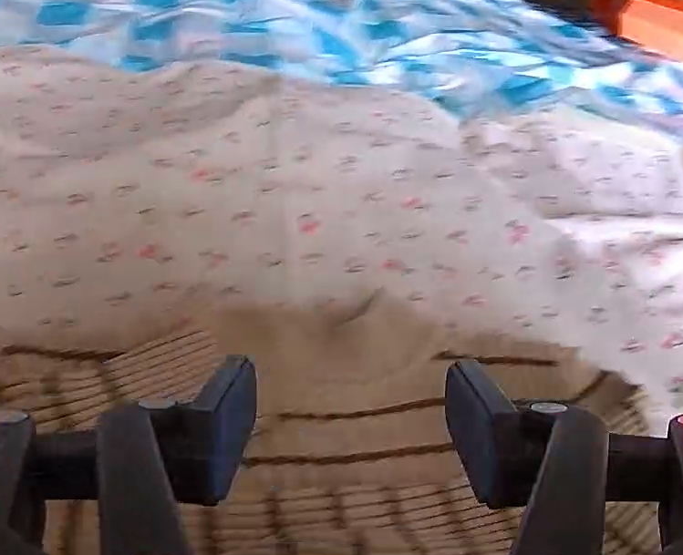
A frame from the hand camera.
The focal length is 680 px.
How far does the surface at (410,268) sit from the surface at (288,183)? Around 4.3 inches
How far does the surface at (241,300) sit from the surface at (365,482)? Around 5.4 inches
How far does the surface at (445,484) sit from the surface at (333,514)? Around 2.3 inches
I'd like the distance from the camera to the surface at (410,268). Around 17.9 inches
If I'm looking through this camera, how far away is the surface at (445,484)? Around 12.4 inches
